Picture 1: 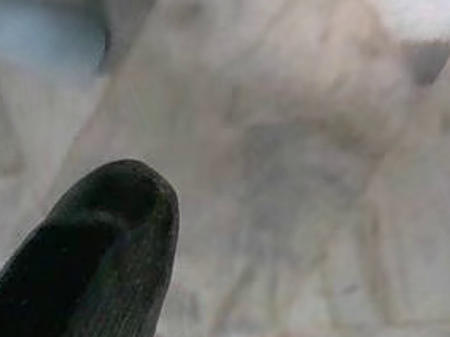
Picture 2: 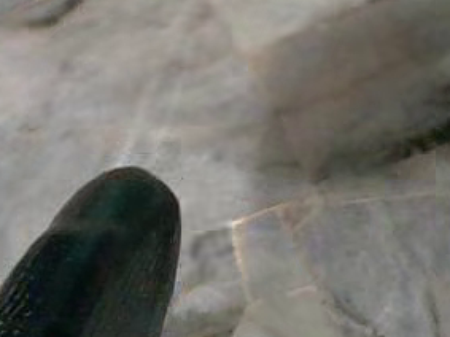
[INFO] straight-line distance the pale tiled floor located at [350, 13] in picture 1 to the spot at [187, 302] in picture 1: 14.3 inches.
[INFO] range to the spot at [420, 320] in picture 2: 24.2 inches.
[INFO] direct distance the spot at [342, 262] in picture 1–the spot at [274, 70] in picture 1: 8.6 inches.
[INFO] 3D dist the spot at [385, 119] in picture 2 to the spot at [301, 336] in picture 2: 9.4 inches.
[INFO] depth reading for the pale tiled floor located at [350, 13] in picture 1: 26.2 inches.
